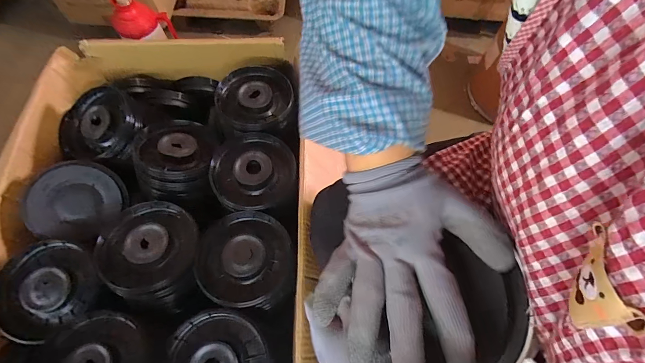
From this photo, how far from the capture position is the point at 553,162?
16.9 cm

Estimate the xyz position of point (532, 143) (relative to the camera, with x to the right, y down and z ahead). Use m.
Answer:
(0.118, -0.022, 0.181)

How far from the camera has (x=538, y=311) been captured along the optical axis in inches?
7.70

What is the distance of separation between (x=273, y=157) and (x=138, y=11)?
3.435 feet

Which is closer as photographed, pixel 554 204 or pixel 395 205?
pixel 554 204

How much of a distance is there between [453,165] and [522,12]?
0.608 ft

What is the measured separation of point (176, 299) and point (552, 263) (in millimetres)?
464

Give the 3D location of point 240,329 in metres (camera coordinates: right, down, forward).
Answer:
(-0.114, 0.205, 0.445)

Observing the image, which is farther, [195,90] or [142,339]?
[195,90]

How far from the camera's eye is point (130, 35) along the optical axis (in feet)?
3.961

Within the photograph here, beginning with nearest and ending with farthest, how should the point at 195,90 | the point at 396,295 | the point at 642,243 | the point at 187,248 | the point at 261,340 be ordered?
the point at 642,243, the point at 396,295, the point at 261,340, the point at 187,248, the point at 195,90

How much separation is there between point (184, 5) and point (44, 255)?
1474mm

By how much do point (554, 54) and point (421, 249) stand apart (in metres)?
0.139

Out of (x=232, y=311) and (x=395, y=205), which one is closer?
(x=395, y=205)

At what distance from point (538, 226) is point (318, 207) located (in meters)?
0.338

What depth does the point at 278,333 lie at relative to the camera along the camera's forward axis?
496 millimetres

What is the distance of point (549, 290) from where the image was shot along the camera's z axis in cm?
18.8

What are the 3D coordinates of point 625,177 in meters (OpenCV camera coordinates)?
(0.142, -0.002, 0.150)

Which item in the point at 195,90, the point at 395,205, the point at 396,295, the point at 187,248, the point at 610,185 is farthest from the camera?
the point at 195,90

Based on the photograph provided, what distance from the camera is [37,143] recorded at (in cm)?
57.4

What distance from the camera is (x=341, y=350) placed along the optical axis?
0.246 meters

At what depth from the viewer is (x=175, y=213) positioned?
1.723ft

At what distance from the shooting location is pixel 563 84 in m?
0.161
